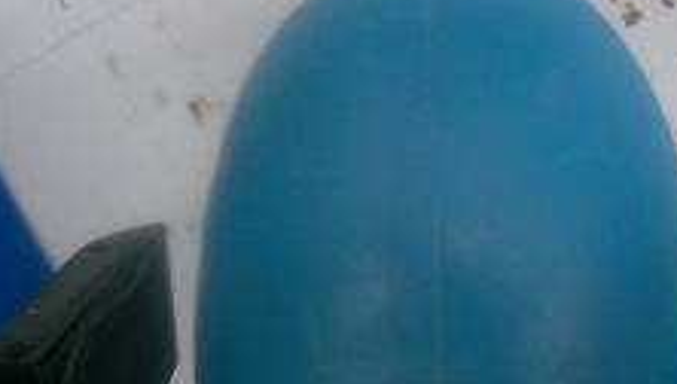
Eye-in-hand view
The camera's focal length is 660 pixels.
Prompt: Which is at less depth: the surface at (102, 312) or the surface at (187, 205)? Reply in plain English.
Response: That would be the surface at (102, 312).

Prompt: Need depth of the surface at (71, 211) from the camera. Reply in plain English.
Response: Estimated at 9.6 inches.

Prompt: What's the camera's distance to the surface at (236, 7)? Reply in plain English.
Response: It's 8.6 inches away.

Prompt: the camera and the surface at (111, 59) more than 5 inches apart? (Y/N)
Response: Y.

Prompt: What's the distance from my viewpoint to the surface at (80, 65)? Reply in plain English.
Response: Around 9.0 inches.

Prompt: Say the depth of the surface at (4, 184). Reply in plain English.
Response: Looks like 9.6 inches.

